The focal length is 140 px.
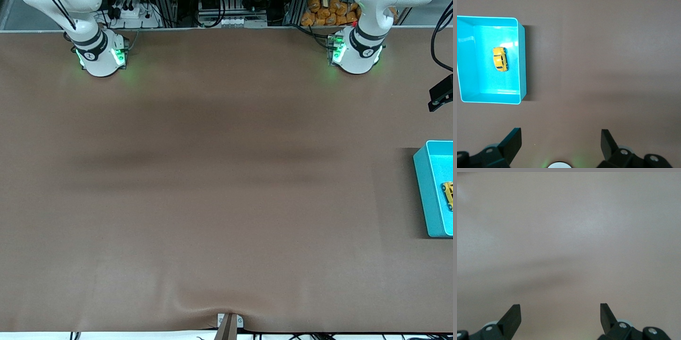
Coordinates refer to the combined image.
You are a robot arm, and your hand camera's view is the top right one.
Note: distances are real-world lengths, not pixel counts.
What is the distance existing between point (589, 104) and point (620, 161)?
547 millimetres

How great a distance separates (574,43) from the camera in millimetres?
583

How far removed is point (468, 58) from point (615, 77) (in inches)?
24.66

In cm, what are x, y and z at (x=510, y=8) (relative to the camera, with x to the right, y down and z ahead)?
(-24.7, -32.0, 55.6)

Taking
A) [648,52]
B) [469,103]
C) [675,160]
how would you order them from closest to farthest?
[648,52] < [469,103] < [675,160]

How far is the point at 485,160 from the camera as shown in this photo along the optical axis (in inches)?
3.75

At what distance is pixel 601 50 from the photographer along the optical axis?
0.587 metres

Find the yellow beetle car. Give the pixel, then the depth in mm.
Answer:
(500, 58), 564 mm

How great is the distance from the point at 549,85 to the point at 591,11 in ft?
1.190

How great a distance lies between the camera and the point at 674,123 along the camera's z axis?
2.138 feet

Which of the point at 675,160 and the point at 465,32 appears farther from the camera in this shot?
the point at 675,160

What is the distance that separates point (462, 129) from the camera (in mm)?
670

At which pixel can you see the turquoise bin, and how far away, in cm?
(522, 59), 55.6 cm

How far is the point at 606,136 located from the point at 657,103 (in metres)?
0.626

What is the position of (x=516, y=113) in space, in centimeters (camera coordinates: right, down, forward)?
(-25.5, 13.3, 65.0)

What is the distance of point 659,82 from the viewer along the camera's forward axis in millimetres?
613

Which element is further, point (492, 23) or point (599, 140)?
point (599, 140)

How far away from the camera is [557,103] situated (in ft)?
2.092

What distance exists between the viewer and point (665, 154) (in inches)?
27.00
